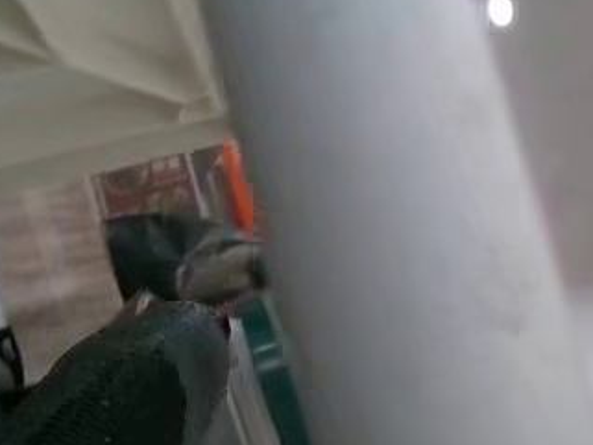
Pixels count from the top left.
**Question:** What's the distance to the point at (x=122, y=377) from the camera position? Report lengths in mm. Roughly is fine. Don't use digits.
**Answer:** Seventy-eight millimetres.

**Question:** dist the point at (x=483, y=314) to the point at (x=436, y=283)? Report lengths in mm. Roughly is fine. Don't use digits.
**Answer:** Six millimetres.

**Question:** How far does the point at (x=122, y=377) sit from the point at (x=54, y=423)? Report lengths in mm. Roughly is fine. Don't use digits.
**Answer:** Eight millimetres.

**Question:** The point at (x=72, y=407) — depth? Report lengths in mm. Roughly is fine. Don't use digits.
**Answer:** Seventy-four millimetres.

